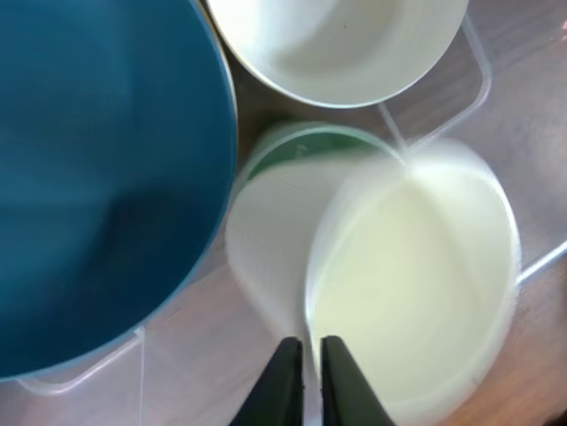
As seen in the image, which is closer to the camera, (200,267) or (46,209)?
(46,209)

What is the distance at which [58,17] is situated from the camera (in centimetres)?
20.4

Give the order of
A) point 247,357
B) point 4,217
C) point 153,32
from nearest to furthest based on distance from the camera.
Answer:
1. point 153,32
2. point 4,217
3. point 247,357

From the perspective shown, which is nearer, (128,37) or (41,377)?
(128,37)

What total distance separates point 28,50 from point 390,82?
0.560ft

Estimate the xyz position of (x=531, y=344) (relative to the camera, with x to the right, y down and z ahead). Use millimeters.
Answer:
(210, 111, 346)

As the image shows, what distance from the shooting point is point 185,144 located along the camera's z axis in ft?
0.705

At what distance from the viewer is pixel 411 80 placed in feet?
0.644

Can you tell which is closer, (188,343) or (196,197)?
(196,197)

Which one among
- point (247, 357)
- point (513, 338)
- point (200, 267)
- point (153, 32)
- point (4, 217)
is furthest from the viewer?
point (513, 338)

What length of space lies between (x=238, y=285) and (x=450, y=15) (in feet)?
0.654

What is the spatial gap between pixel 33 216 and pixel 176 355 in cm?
12.9

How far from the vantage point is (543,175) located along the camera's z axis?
0.982 feet

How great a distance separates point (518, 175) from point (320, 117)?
155mm

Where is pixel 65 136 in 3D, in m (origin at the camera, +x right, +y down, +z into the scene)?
(-0.108, -0.038, 0.220)

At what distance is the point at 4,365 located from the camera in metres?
0.192

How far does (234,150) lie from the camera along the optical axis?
0.192 m

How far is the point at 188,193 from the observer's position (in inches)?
8.50

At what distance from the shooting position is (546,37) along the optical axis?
0.269 meters

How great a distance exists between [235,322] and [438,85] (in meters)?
0.205

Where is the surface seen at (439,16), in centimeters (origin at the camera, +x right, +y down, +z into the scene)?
(7.4, -9.3, 19.6)

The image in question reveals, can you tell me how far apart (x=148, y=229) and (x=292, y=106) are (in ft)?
0.352

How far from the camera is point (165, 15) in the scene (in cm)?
18.7
